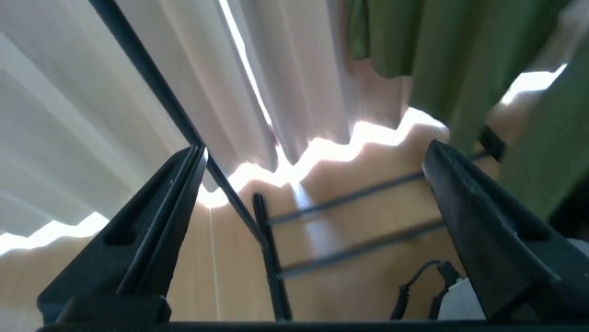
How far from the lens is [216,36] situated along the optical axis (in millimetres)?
526

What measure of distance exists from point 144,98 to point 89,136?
0.182 metres

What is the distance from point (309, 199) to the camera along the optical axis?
82.0 cm

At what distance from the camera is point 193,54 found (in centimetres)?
55.2

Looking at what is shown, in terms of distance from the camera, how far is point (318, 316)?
661 mm

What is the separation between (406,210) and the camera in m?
0.754

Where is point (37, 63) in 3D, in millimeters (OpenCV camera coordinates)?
(-447, -179, 504)

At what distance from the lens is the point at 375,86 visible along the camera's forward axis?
2.458 ft

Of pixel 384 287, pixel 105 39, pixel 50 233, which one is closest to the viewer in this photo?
pixel 105 39

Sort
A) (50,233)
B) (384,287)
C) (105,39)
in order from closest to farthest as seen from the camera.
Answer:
1. (105,39)
2. (384,287)
3. (50,233)

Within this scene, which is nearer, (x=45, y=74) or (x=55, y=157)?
(x=45, y=74)

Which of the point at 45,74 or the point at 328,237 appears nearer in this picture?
the point at 45,74

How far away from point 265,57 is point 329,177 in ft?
1.286

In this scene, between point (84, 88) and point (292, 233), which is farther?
point (292, 233)

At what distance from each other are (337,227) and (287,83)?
1.237ft

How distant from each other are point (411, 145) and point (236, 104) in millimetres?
518

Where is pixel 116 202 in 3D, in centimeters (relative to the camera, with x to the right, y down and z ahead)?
(-51.2, 10.3, 84.3)

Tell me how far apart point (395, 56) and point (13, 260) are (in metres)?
1.243

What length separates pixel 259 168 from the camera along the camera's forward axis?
82.7cm

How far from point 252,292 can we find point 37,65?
2.040ft

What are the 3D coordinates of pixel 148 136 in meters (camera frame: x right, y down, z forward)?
(-0.333, -0.068, 0.671)

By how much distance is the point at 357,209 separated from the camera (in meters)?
0.779

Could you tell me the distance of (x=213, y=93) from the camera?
624 mm
